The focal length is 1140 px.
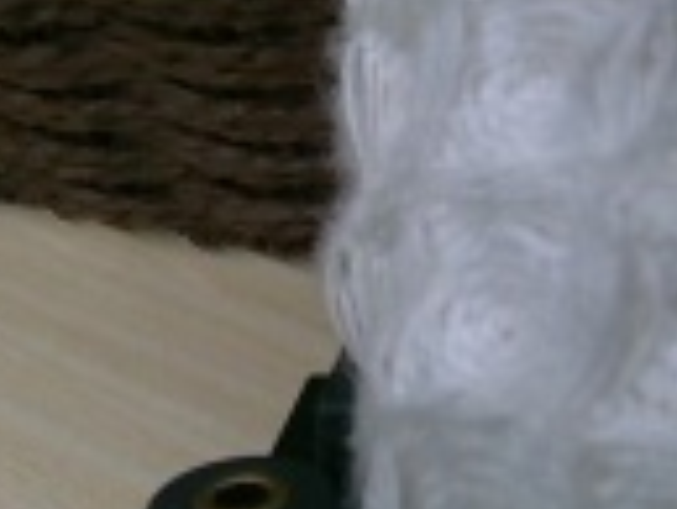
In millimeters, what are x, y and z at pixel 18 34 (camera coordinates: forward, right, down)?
(151, -38, -28)

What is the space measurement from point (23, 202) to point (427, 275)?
0.478 ft

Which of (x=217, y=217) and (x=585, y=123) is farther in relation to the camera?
(x=217, y=217)

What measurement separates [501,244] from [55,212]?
146 millimetres

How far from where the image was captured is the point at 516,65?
2.56 inches

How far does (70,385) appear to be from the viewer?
0.622 ft

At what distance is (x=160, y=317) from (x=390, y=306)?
127 millimetres

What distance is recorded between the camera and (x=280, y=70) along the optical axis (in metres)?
0.14

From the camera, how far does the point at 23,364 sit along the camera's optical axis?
7.58 inches

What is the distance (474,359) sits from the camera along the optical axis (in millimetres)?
64

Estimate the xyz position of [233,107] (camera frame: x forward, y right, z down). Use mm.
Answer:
(151, -13, -19)

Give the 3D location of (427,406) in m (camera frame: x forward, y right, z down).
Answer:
(0.066, 0.005, 0.009)

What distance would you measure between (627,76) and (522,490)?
2.4 centimetres

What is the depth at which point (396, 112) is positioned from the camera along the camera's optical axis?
7.1cm

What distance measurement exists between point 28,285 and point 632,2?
152 mm

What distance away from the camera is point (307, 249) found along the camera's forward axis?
188mm

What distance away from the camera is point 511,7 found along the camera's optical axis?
0.214ft

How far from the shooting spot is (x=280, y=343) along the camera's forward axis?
186 millimetres

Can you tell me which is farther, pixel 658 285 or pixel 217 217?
pixel 217 217

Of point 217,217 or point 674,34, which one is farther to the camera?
point 217,217
